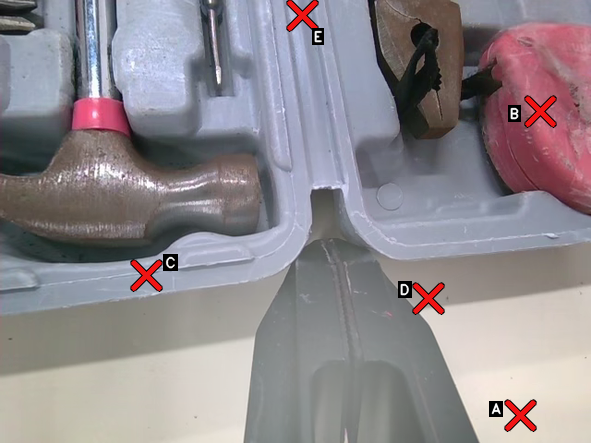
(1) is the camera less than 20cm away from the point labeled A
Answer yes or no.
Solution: yes
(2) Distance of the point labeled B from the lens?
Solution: Maybe 9.4cm.
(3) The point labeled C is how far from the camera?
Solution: The camera is 7.5cm from the point labeled C.
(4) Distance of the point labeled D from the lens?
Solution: The depth is 9.9cm.
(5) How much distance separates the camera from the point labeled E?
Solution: Close to 9.3cm.
